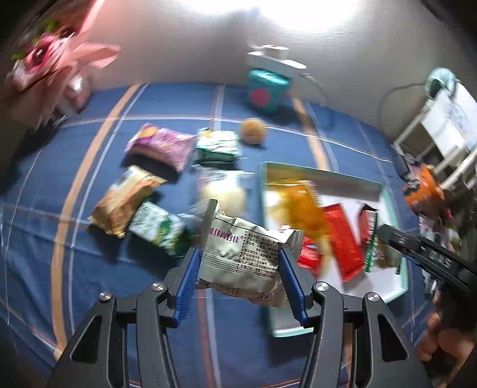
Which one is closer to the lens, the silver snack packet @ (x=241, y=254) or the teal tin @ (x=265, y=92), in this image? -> the silver snack packet
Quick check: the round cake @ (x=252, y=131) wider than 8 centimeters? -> no
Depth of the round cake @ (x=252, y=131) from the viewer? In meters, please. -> 0.299 meters
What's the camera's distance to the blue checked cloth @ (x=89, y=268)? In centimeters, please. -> 18.8 centimeters
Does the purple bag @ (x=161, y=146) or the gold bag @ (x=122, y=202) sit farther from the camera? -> the purple bag
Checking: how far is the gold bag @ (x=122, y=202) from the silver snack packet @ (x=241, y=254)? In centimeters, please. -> 17.8 centimeters
